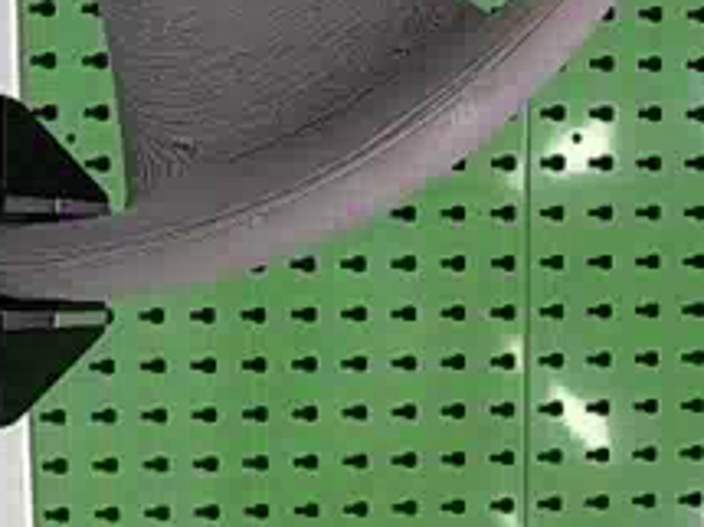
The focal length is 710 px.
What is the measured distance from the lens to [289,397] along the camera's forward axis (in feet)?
2.340

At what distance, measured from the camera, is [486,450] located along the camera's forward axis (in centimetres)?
71.3

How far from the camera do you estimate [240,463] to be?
717mm

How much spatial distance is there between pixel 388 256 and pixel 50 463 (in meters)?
0.394

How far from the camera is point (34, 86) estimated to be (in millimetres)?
697

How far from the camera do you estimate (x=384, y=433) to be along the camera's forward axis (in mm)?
714

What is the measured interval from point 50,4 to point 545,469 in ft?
2.209

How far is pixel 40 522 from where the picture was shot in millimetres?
718

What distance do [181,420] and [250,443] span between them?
0.072m

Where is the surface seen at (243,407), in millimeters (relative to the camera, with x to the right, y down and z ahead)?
(-107, 144, 714)

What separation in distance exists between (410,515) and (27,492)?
379 mm

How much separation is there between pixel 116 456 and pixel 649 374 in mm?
545

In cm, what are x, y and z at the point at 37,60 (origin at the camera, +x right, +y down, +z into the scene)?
(-30.4, -19.7, 70.0)

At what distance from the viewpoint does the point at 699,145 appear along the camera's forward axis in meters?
0.696

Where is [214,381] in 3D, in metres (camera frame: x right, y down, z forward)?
(-0.136, 0.118, 0.713)

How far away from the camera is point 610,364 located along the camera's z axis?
708 mm

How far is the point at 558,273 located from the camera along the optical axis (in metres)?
0.703

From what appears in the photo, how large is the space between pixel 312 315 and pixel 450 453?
19.7cm
